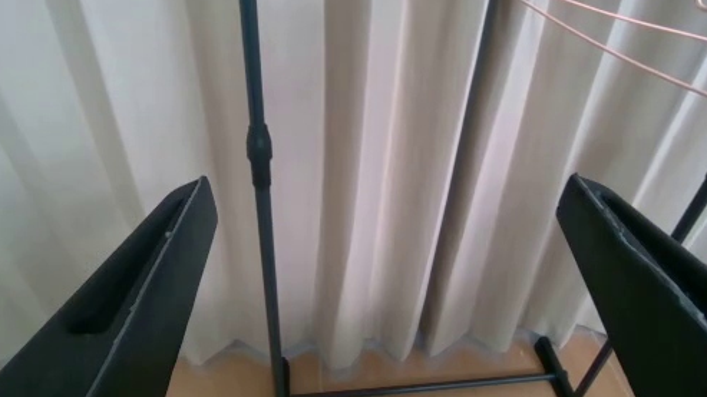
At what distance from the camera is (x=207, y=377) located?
4.131 ft

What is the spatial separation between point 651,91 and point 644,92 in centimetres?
1.2

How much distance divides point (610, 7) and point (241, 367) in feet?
3.87

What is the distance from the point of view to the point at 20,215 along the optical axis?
95.4 centimetres

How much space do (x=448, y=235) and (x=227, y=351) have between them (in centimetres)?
72.4

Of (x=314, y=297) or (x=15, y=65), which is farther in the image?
(x=314, y=297)

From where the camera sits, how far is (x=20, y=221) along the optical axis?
0.96 meters

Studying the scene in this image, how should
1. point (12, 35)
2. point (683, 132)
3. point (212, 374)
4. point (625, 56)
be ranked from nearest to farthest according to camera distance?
point (12, 35) → point (625, 56) → point (683, 132) → point (212, 374)

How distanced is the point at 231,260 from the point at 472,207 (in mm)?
564

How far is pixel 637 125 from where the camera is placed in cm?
91.9

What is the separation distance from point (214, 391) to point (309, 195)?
0.63 m

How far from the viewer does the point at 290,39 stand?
0.76 meters

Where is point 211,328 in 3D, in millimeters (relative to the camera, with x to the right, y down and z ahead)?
(-368, 339, 1220)

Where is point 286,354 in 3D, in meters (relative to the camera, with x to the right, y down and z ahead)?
(-0.185, 0.432, 1.295)

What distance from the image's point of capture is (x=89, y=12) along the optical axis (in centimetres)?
67.7

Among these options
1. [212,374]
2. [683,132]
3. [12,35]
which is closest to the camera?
[12,35]

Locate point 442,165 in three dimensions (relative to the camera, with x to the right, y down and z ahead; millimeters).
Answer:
(169, -63, 896)

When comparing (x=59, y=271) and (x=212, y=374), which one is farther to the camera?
(x=212, y=374)

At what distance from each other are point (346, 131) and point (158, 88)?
1.065 ft

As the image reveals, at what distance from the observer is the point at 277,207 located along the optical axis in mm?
962

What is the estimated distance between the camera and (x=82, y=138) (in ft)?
2.79

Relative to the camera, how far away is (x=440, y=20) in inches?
29.94

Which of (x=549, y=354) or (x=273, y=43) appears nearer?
(x=273, y=43)
